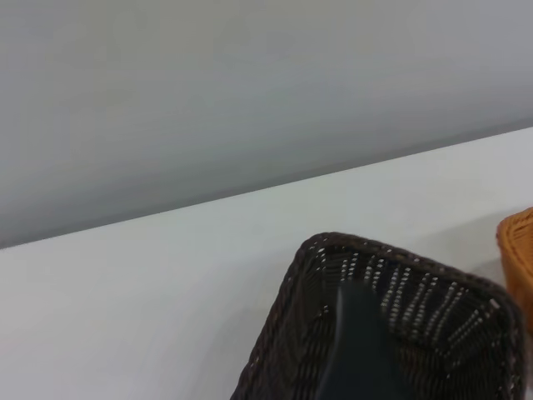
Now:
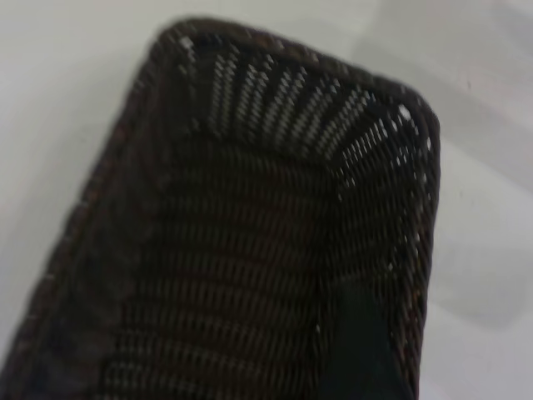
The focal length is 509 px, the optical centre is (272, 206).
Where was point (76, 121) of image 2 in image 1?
[237, 303]
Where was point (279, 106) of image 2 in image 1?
[391, 296]
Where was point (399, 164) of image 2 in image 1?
[493, 347]
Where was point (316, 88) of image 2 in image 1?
[420, 283]
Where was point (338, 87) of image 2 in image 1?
[437, 282]
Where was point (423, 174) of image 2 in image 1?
[511, 355]
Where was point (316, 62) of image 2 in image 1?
[418, 263]
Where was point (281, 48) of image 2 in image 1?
[390, 253]
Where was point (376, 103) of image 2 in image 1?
[470, 297]
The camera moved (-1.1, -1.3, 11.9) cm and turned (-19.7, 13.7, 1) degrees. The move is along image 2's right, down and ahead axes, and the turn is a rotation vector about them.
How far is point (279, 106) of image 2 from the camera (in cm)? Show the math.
Match in image 1: (391, 296)
Lens distortion: small
Without the rotation = (391, 296) rotated by (19.7, -13.7, -1) degrees = (266, 117)
Parallax in x = 266 - 279 = -13 px
Pixels from centre = 266 - 272 = -6 px
Depth = (focal length × move right - pixels from centre × move ahead) / parallax = (509 × (-1.1) - (-6) × 11.9) / (-13) = (-559.9 - (-71.4)) / (-13) = -488.5 / (-13) = 37.6 cm
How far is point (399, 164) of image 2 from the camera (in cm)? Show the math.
Match in image 1: (493, 347)
Lens distortion: small
Without the rotation = (493, 347) rotated by (19.7, -13.7, -1) degrees = (355, 162)
Parallax in x = 355 - 399 = -44 px
Pixels from centre = 355 - 272 = 83 px
Depth = (focal length × move right - pixels from centre × move ahead) / parallax = (509 × (-1.1) - 83 × 11.9) / (-44) = (-559.9 - 987.7) / (-44) = -1547.6 / (-44) = 35.2 cm
